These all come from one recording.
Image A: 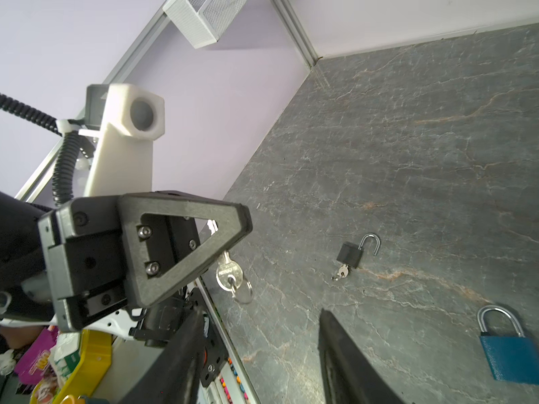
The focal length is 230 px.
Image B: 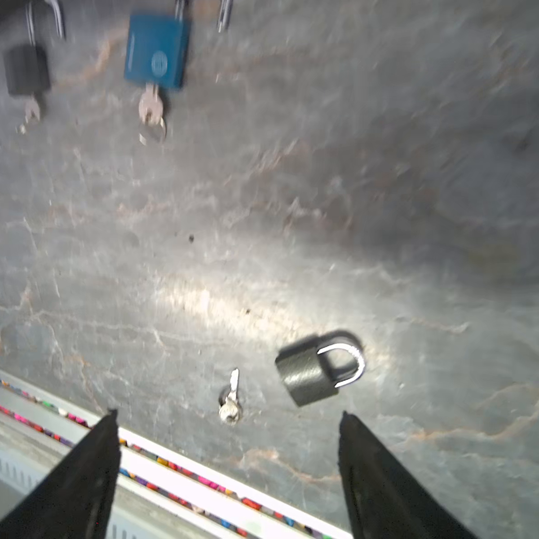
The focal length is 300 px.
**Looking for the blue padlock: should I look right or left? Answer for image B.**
Left

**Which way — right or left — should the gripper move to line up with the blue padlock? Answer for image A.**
Right

